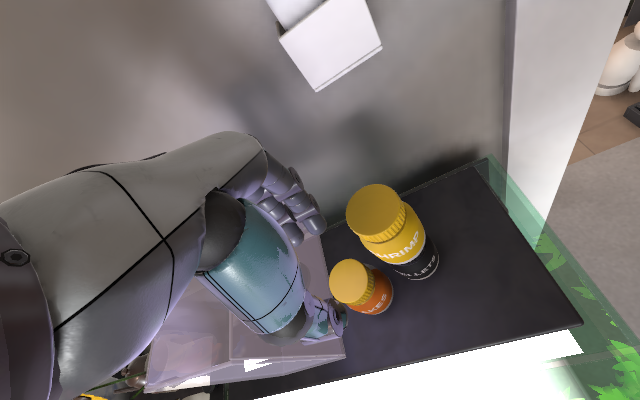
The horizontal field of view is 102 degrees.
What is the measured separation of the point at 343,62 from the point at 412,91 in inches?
3.99

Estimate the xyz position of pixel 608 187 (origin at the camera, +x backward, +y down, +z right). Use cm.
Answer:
(-118.3, -5.6, 130.2)

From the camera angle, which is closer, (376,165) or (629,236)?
(376,165)

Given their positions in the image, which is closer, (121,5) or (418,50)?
(121,5)

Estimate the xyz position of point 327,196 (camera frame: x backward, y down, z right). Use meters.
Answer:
(-0.384, -0.005, 0.011)

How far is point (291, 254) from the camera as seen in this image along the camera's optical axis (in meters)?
0.111

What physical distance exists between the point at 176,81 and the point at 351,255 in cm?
26.7

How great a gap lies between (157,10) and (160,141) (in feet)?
0.388

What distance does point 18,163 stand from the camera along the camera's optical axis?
0.822ft

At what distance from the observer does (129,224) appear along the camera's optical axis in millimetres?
67

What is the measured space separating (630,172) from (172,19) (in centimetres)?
178.1

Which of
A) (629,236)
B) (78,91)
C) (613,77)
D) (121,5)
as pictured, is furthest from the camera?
(613,77)

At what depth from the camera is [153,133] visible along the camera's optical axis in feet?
0.821

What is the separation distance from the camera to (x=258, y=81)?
0.747ft

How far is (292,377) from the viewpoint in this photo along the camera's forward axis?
0.315 metres

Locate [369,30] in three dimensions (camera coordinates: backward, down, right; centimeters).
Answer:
(-18.2, -11.8, 3.4)

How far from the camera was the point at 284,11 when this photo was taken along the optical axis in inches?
6.69

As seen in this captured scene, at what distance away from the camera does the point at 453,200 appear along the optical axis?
30.7 centimetres

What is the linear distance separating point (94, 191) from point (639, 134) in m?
1.930

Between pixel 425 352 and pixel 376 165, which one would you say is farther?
pixel 376 165

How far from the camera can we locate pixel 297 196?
0.685 ft

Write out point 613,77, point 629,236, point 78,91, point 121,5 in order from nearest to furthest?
1. point 121,5
2. point 78,91
3. point 629,236
4. point 613,77

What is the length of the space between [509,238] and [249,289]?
0.272 metres
